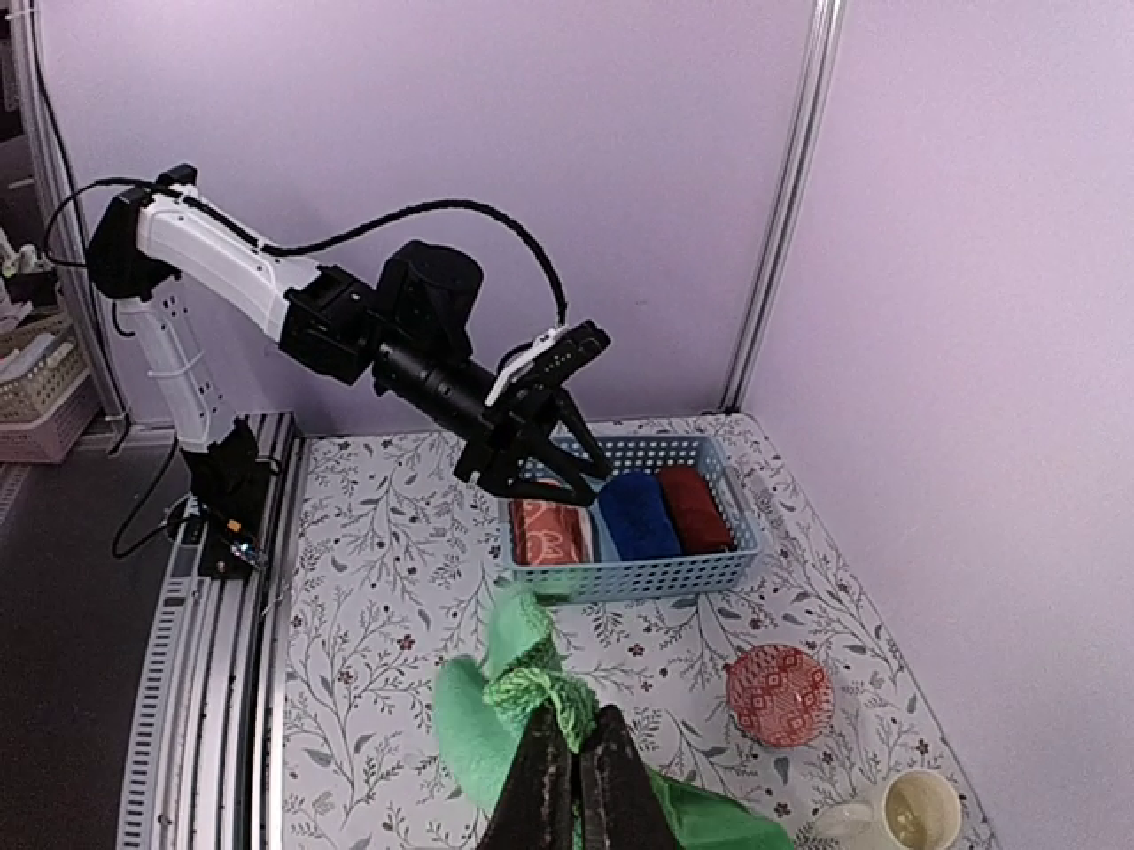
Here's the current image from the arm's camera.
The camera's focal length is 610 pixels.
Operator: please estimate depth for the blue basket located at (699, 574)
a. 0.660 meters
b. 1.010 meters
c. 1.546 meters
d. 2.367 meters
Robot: a.
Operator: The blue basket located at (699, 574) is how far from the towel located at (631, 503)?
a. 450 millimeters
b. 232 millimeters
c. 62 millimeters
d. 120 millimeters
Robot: d.
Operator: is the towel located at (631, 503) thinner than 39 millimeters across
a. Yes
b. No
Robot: b.
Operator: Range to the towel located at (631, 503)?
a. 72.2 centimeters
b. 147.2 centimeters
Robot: a.
